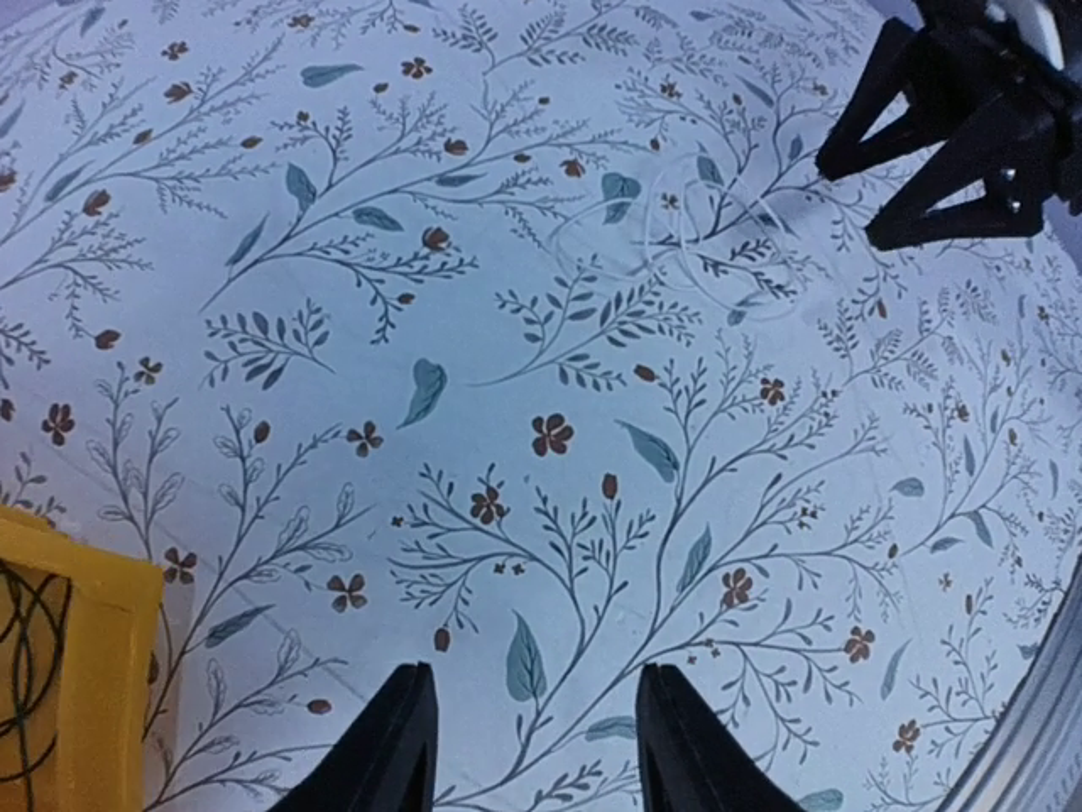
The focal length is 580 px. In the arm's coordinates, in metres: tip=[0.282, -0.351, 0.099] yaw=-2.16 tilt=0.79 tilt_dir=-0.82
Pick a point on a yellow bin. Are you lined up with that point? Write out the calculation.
Yellow bin: at (76, 604)
Spot straight below the gripper: (472, 639)
Gap right in the image ~ -0.121 m
Gap up in the image ~ 0.002 m
Image right, in the arm's axes = (cos(yaw), sin(yaw)) = (cos(-2.16), sin(-2.16)) = (-0.556, -0.831)
Image up, in the arm's axes = (-sin(yaw), cos(yaw)) = (0.831, -0.556)
Move = gap right * image right + gap up * image up = -0.121 * (-0.556, -0.831) + 0.002 * (0.831, -0.556) = (0.069, 0.099) m
New position = tip + move = (0.282, -0.351) + (0.069, 0.099) = (0.351, -0.252) m
Distance to move = sqrt(0.069**2 + 0.099**2) = 0.121 m
Lined up (within 0.02 m)? 0.121 >= 0.02, so no
